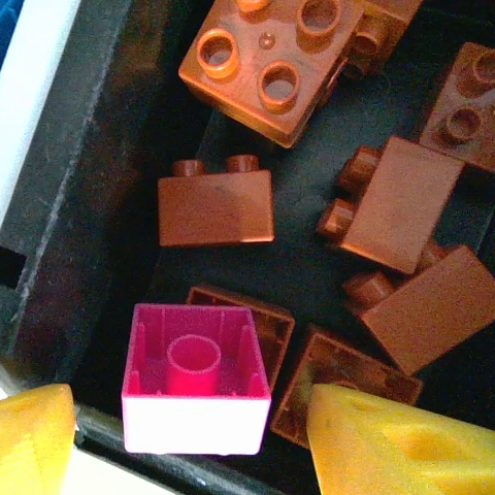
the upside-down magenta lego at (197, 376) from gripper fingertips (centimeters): 1.0
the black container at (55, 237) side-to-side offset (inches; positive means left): 1.0
